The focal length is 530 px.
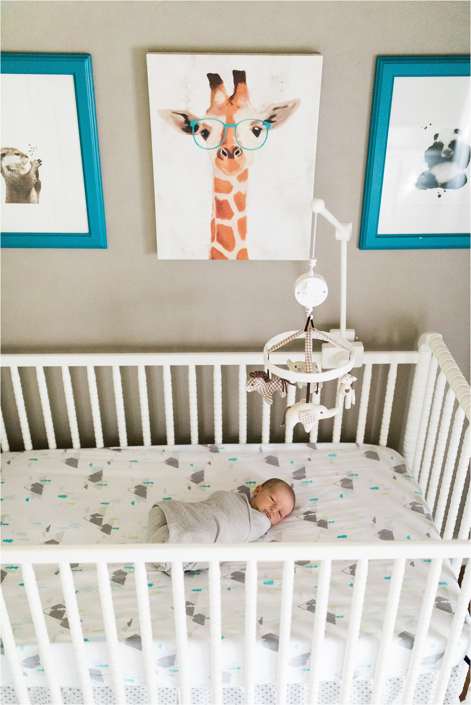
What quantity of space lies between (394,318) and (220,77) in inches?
36.9

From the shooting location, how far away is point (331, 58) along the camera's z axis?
1521 millimetres

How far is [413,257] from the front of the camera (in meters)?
1.75

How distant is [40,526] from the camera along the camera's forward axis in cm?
155

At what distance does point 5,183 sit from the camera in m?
1.62

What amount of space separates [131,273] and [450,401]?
41.9 inches

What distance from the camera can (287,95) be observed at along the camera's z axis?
1521 mm

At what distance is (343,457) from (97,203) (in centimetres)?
115

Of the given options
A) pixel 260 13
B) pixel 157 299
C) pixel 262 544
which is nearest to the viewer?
pixel 262 544

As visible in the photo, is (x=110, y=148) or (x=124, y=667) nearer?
(x=124, y=667)

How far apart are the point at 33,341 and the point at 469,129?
1549 mm

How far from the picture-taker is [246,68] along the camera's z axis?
1496 millimetres

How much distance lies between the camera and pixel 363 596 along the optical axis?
1091 mm

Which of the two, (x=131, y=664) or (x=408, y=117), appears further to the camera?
(x=408, y=117)

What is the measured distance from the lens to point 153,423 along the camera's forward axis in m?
1.97

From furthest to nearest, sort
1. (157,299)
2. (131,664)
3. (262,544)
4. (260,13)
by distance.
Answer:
(157,299)
(260,13)
(131,664)
(262,544)

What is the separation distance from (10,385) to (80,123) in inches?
36.4

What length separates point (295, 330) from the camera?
1670 millimetres

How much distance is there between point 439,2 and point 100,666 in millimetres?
1931

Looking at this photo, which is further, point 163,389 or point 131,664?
point 163,389

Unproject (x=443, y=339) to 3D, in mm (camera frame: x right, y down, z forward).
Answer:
(729, -45, 1863)

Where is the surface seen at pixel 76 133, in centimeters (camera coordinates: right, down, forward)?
(-47, -65, 157)

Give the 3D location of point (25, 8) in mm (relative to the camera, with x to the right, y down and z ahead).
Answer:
(-581, -951, 1473)
